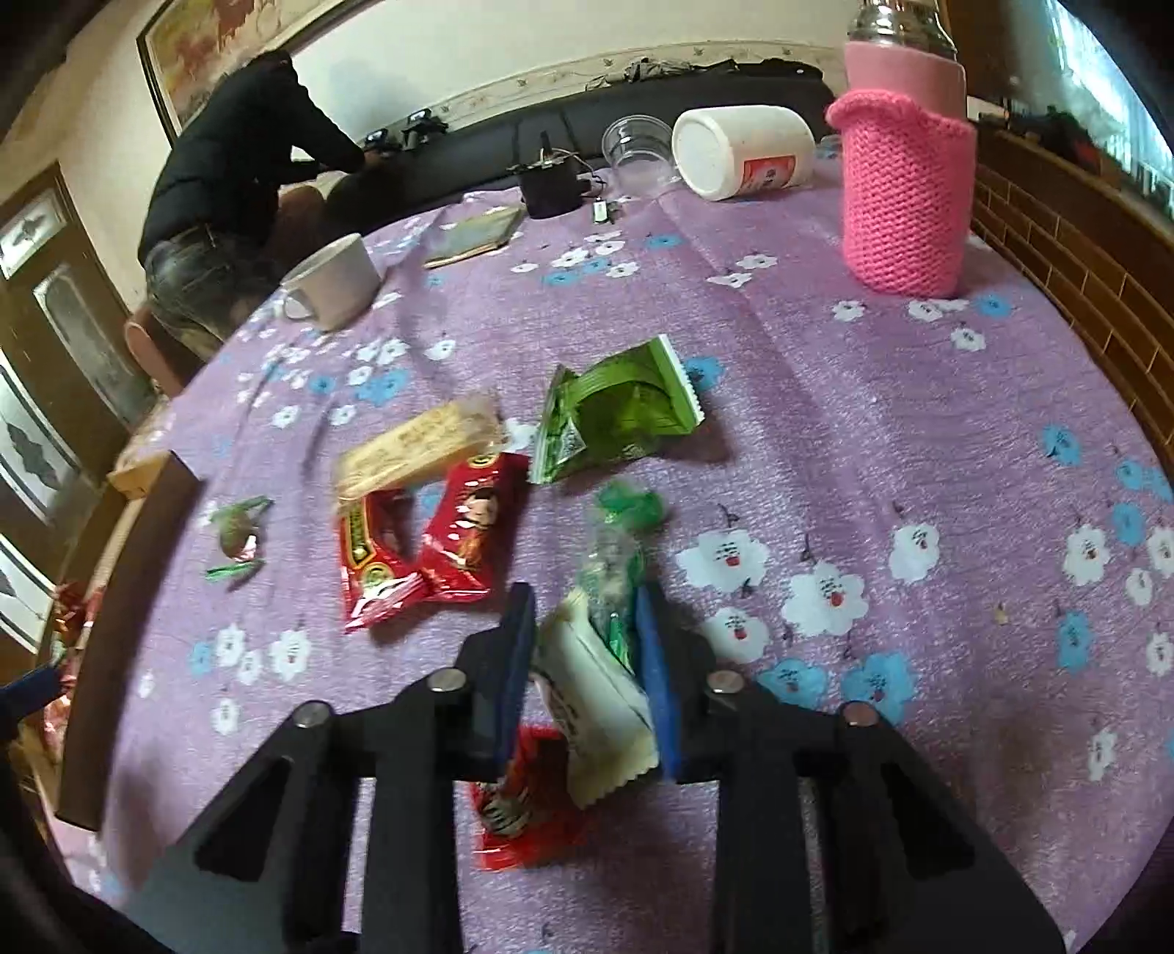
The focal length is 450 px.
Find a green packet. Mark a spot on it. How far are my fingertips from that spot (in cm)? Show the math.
Where the fingertips would meet: pixel (587, 609), depth ≈ 12.9 cm
Green packet: pixel (609, 412), depth ≈ 15.2 cm
Ahead = object depth − fingertip depth = 15.2 − 12.9 = 2.3 cm
Right of the fingertips ≈ 0.8 cm
Down from the fingertips ≈ -6.1 cm
Straight-line distance = √(ahead² + right² + down²) = √(2.3² + 0.8² + (-6.1)²) = 6.6 cm
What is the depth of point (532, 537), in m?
0.153
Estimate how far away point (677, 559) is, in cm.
13.5
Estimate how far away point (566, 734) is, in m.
0.099
